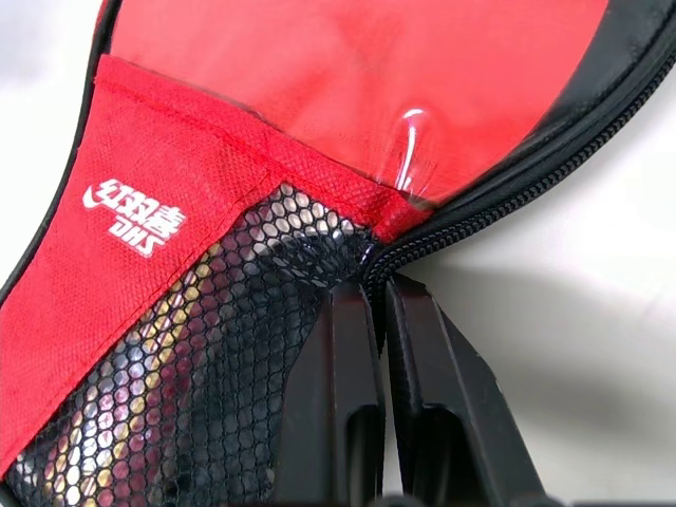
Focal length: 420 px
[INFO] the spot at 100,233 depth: 4.8 inches
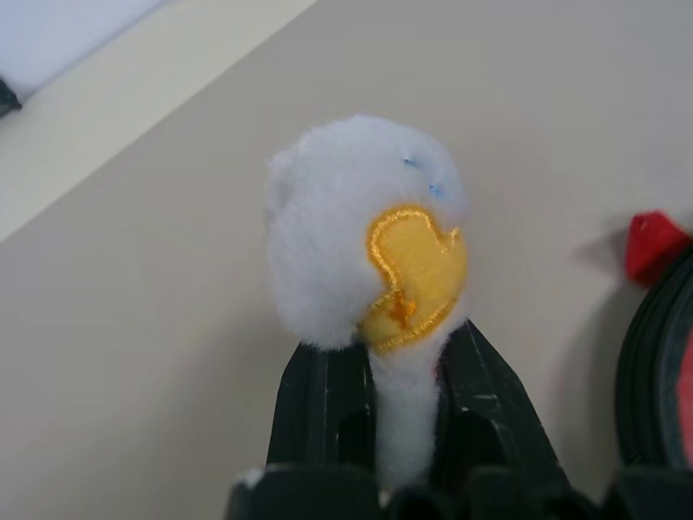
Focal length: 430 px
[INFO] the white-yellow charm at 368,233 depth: 2.5 inches
